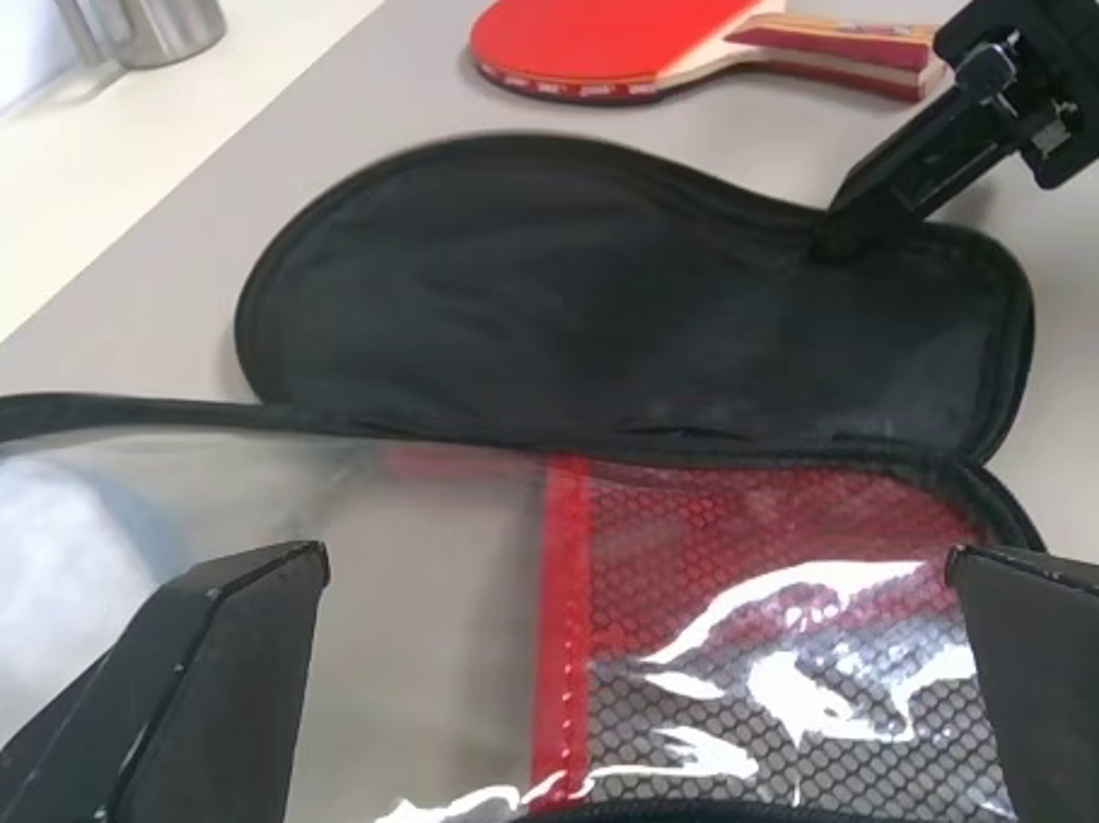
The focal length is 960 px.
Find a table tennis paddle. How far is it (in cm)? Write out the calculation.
Position in the image: (614, 30)
Edge pixels: (472, 30), (923, 26)
Apparent span = √((923 − 472)² + (30 − 26)²) = 451 px
True span ≈ 22.2 cm
Depth = focal length × true span ÷ apparent span = 960 × 22.2 ÷ 451 = 47.3 cm
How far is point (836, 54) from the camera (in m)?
0.408
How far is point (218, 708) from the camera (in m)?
0.072
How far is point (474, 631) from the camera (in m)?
0.253
